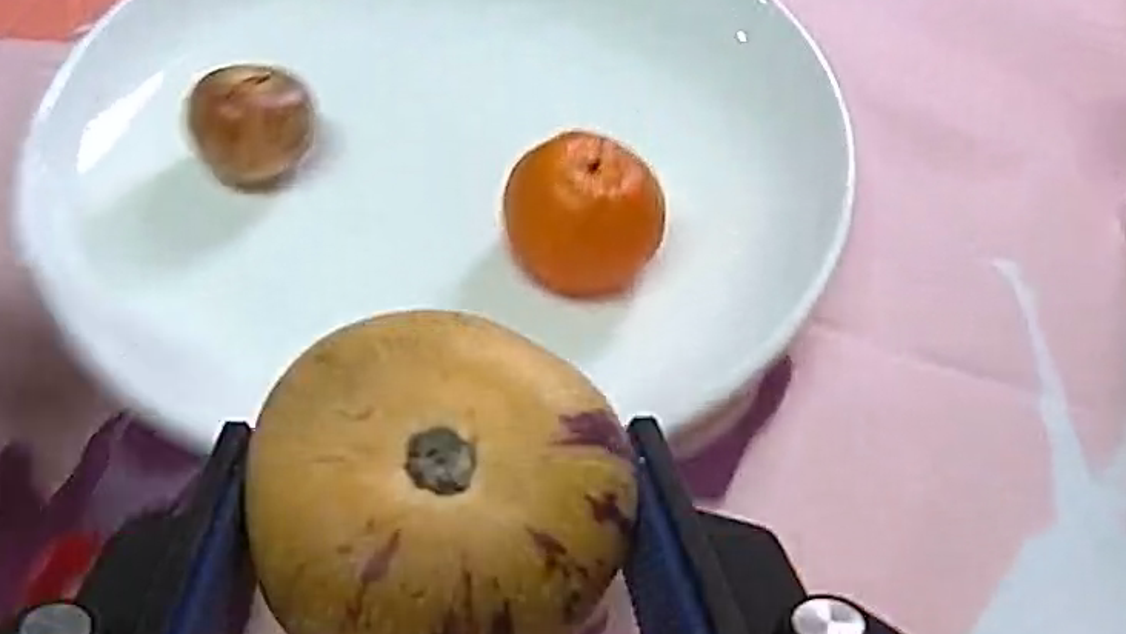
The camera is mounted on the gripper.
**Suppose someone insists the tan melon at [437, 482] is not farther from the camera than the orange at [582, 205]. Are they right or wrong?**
right

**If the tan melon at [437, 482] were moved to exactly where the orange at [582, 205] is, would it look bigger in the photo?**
no

